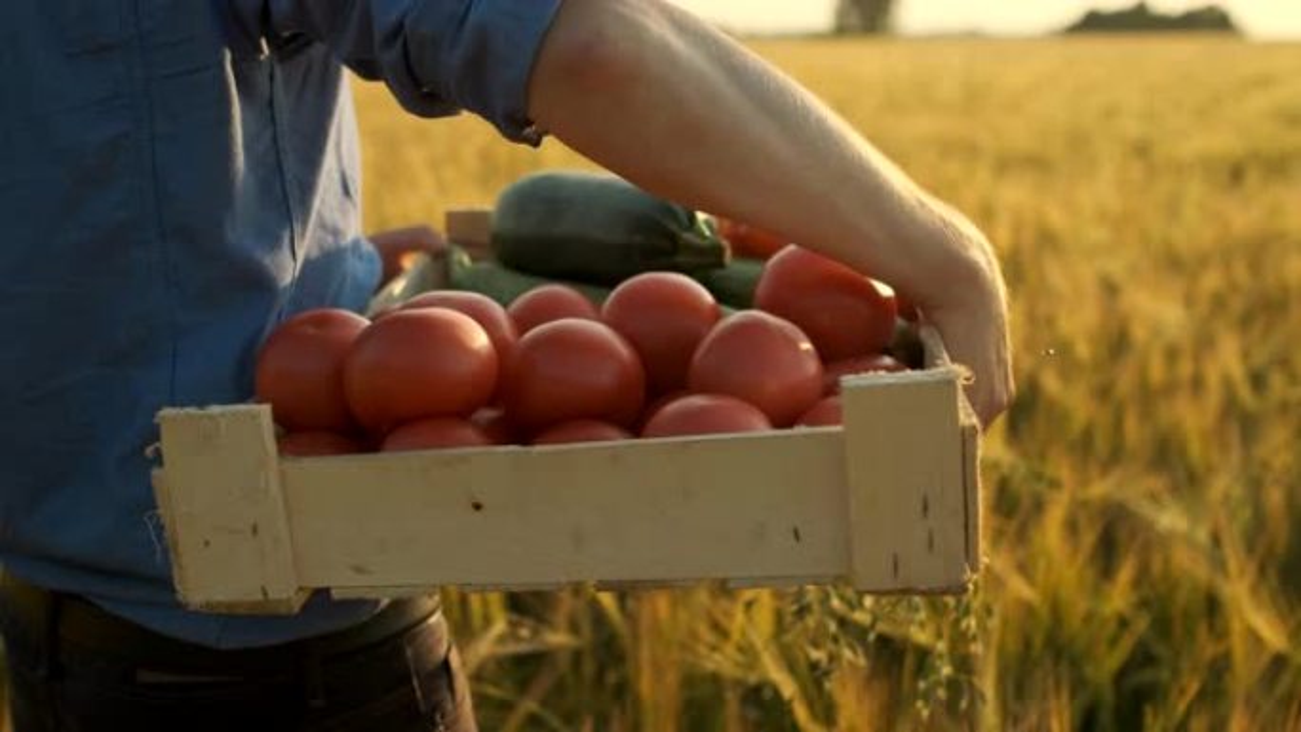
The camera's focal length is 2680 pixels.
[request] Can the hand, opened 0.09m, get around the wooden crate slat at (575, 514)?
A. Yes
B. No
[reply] A
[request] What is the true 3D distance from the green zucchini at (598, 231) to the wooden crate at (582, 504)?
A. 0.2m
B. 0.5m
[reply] B
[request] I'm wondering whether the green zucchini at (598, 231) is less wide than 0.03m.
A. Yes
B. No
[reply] B
